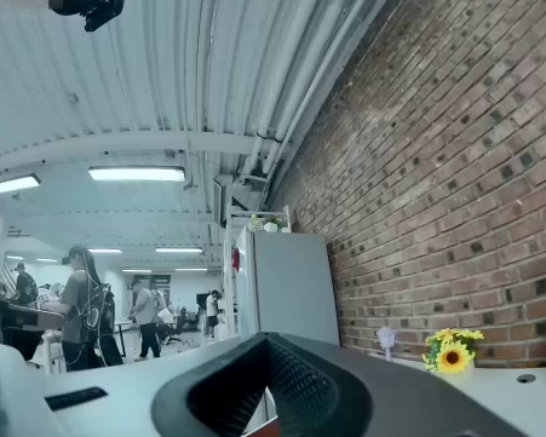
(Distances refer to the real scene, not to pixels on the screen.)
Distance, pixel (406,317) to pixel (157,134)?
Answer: 266.6 cm
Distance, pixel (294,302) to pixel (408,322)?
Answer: 59.3 cm
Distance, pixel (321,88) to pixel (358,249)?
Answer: 128.5 cm
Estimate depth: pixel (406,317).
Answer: 63.8 cm
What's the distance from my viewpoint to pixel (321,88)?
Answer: 134.3 cm
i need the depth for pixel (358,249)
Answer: 100.1 cm
